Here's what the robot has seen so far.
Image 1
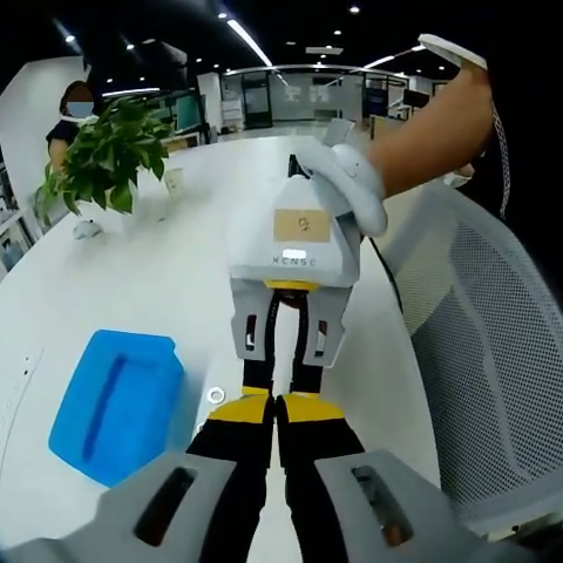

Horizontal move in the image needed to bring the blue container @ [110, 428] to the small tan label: right.
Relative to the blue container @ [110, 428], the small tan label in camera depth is closer.
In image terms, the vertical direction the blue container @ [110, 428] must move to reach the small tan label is up.
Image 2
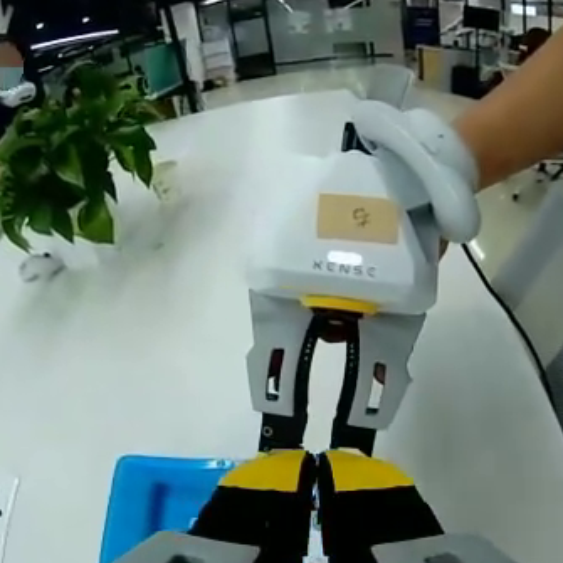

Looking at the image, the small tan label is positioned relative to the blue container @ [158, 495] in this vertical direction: up.
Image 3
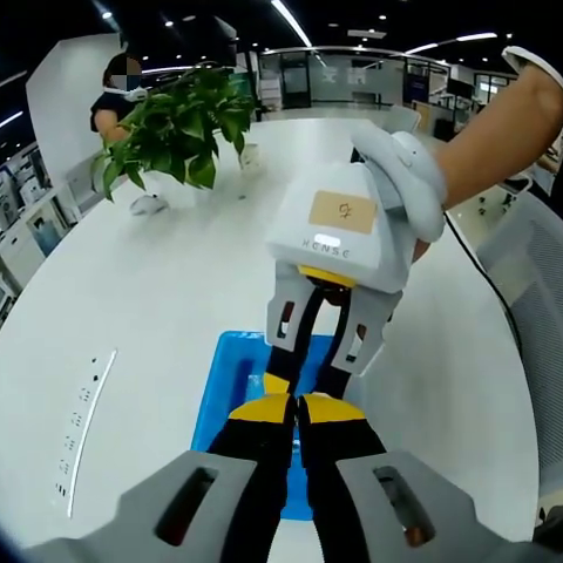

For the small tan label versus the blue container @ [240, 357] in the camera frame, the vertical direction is up.
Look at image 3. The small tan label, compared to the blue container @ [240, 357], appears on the right side in the image.
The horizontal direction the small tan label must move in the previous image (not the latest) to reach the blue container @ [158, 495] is left.
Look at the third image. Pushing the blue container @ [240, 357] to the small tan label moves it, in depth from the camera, closer
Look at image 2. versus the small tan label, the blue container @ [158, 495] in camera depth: farther
